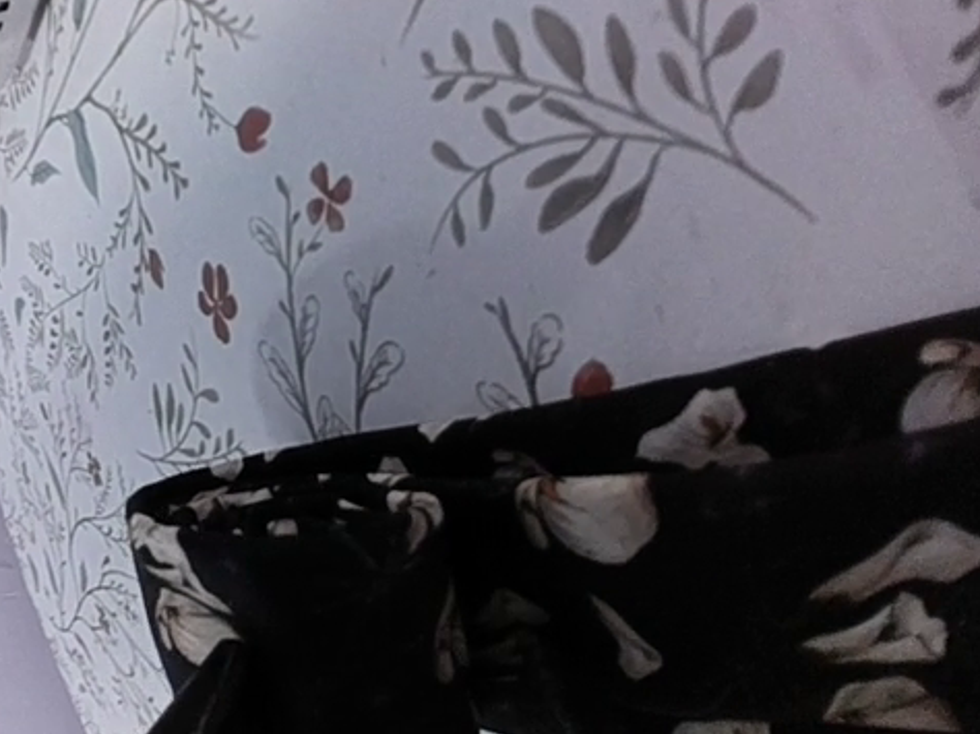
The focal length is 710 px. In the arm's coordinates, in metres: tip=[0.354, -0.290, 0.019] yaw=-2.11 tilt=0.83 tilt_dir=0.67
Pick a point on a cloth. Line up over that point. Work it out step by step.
Cloth: pixel (741, 592)
Spot straight below the gripper: (390, 671)
Error right in the image ≈ 0.045 m
Error up in the image ≈ 0.027 m
Image right, in the arm's axes = (cos(yaw), sin(yaw)) = (cos(-2.11), sin(-2.11)) = (-0.513, -0.858)
Image up, in the arm's axes = (-sin(yaw), cos(yaw)) = (0.858, -0.513)
Move = error right × image right + error up × image up = 0.045 × (-0.513, -0.858) + 0.027 × (0.858, -0.513) = (0.000, -0.052) m
New position = tip + move = (0.354, -0.290) + (0.000, -0.052) = (0.354, -0.342) m
Distance to move = √(0.000² + (-0.052)²) = 0.052 m
Already lined up (within 0.02 m)? 0.052 ≥ 0.02, so no
